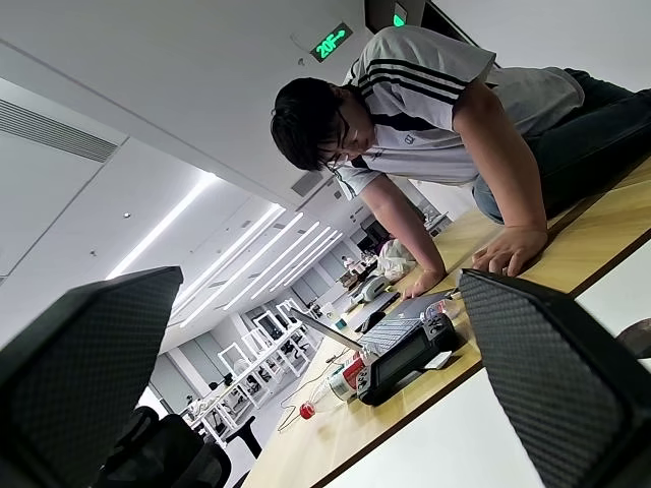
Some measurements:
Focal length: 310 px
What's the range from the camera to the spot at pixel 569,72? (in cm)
about 82.3 cm
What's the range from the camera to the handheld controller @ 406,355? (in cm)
about 53.5 cm
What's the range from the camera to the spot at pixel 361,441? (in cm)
about 45.5 cm
